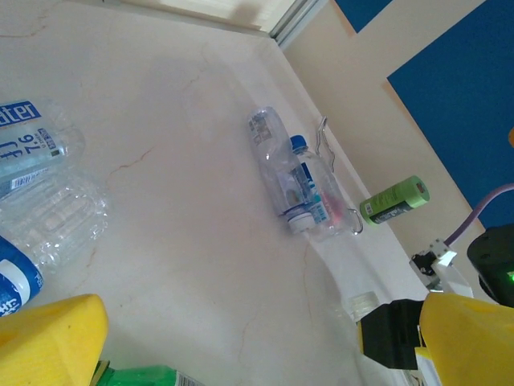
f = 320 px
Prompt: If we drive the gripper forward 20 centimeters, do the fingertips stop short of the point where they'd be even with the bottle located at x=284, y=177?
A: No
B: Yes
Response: B

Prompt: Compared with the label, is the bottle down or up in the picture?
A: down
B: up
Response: B

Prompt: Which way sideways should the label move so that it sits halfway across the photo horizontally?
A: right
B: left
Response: A

